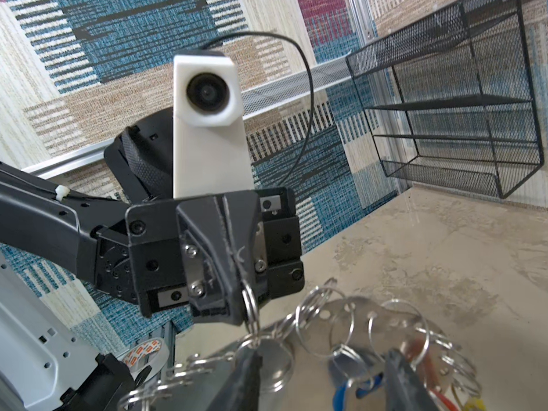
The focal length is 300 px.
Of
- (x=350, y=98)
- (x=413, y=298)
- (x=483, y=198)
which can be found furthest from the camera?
(x=350, y=98)

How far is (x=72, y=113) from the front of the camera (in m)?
0.64

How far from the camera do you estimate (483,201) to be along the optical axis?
1.958 feet

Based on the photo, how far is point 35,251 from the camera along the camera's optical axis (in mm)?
312

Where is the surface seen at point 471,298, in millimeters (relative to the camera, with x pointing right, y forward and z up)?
(296, 406, -131)

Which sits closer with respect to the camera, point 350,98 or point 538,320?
point 538,320

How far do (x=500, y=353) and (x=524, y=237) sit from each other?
9.38 inches

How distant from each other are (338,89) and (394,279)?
0.49 metres

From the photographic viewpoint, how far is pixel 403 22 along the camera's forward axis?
63.6 cm

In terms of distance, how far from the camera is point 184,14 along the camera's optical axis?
2.159 feet

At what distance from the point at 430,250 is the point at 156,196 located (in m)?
0.49

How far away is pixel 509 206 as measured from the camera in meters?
0.54

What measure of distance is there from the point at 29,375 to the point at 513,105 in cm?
78.6

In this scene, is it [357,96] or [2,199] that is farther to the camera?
[357,96]

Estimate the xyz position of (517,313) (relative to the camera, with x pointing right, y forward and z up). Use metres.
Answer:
(0.324, 0.353, -0.135)

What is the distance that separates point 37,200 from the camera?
30.5cm

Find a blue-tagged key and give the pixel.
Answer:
(351, 400)

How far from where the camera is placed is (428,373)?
10.3cm
